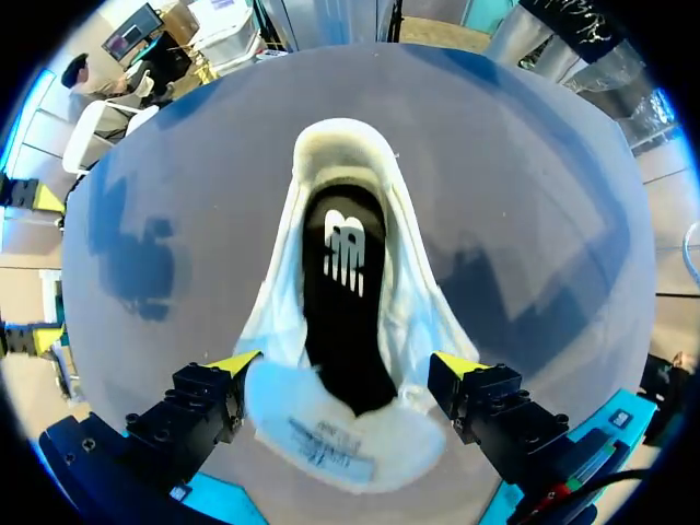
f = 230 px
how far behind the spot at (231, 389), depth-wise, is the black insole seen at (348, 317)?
9.4 centimeters.

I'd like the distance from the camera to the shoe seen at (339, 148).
9.6 centimeters.

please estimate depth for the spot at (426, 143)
20.3 centimeters.

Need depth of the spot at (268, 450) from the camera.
20.4 centimeters.

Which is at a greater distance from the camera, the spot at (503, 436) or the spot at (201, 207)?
The spot at (201, 207).

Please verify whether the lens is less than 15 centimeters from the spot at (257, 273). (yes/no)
No.

